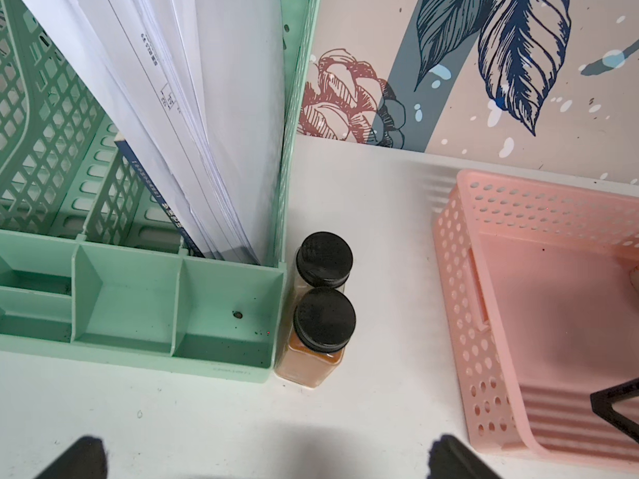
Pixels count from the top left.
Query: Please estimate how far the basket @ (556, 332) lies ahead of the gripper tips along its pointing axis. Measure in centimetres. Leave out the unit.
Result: 23.4
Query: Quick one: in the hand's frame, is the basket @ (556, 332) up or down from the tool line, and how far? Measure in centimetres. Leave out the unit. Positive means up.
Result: -15.4
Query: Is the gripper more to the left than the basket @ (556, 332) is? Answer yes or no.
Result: yes
